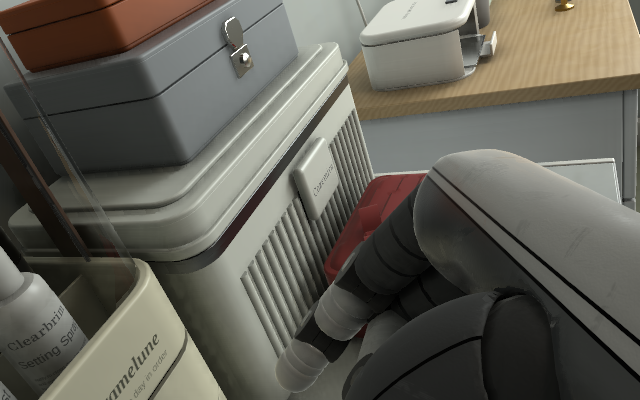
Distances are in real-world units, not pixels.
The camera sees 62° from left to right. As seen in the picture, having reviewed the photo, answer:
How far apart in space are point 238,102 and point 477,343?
304 millimetres

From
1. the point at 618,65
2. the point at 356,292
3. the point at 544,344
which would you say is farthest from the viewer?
the point at 618,65

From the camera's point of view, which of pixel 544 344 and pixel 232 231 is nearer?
pixel 544 344

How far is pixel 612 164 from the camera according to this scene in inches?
19.35

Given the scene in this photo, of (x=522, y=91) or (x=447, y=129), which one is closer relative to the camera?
(x=522, y=91)

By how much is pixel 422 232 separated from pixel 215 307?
19.4cm

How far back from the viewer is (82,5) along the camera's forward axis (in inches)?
11.77

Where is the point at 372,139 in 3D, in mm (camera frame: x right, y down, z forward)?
(81, -93, 815)

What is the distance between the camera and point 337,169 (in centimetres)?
45.9

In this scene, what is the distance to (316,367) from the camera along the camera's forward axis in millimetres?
234

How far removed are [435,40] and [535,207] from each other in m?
0.670

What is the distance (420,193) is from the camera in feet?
0.540

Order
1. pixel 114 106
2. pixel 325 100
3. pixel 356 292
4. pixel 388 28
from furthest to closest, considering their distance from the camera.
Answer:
pixel 388 28
pixel 325 100
pixel 114 106
pixel 356 292

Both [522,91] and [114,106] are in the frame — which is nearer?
[114,106]

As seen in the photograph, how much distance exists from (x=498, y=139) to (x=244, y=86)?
18.66 inches

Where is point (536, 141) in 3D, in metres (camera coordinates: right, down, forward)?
(0.297, -0.080, 0.726)

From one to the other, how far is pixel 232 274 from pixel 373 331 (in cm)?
12.7

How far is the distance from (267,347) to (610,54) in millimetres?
609

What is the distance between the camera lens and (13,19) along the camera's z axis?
323 millimetres

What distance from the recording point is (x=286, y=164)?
0.378 m

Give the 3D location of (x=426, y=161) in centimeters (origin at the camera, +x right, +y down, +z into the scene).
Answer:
(16.2, -5.9, 80.4)

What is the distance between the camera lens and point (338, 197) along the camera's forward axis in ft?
1.484

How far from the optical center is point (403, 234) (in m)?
0.187
